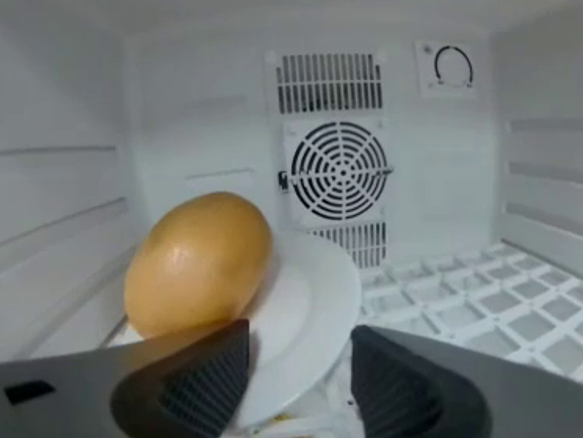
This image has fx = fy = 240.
Depth to the fan grille at pixel (339, 170), please. (Unit: centimetres)

18.9 centimetres

What's the fan grille at pixel (339, 170)'s width (centimetres)?

8.1 centimetres

